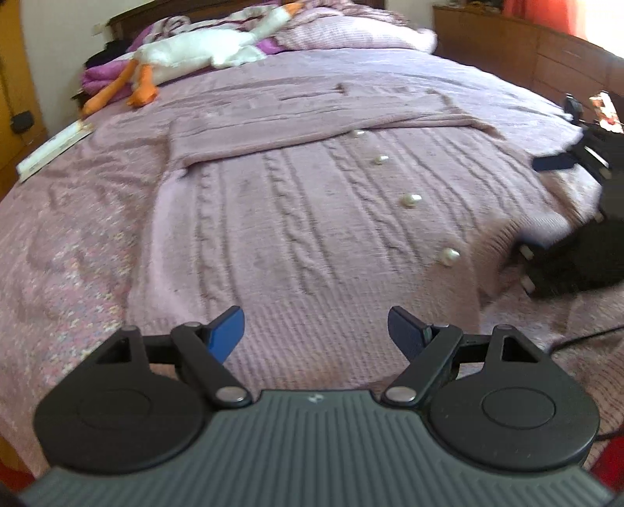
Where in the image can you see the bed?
(58, 249)

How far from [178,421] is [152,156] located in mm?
398

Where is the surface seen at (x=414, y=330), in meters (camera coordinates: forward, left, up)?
(0.103, -0.037, -0.034)

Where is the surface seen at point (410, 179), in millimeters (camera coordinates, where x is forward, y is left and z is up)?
(256, -87, 57)

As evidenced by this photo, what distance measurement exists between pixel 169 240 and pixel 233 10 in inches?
83.49

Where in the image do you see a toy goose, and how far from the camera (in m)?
[194, 51], 0.907 m

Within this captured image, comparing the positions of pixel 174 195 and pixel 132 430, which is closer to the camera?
pixel 132 430

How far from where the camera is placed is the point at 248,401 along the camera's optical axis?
58mm

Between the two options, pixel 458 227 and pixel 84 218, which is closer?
pixel 458 227

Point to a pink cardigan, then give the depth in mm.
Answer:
(304, 218), 222 mm

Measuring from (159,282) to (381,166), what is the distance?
0.220 m

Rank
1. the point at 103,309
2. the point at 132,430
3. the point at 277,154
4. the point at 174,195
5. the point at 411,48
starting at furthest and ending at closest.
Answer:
the point at 411,48
the point at 277,154
the point at 174,195
the point at 103,309
the point at 132,430

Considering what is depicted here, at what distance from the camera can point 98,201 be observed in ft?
0.922

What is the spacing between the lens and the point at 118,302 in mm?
170

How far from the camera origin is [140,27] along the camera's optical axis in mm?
1369

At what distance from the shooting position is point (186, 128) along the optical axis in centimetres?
36.4

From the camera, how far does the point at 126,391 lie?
0.052m

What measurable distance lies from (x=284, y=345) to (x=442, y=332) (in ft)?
0.319

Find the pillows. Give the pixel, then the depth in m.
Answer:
(351, 31), 1.107 m

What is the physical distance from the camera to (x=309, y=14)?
108.0 centimetres

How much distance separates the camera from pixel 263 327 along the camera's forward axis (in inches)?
6.50
